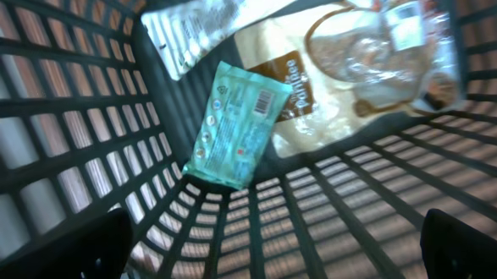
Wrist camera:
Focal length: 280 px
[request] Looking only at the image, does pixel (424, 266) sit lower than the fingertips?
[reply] yes
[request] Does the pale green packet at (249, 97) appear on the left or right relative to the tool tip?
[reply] left
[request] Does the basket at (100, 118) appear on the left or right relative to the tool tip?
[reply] left
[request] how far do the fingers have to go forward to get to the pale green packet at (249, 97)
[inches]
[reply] ~8.6 inches
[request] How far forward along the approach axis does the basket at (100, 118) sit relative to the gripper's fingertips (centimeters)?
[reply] ~11.8 centimeters
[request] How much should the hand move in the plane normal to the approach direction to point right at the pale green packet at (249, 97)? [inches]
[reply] left by 1.0 inches, down by 1.3 inches
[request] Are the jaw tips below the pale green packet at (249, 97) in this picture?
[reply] yes
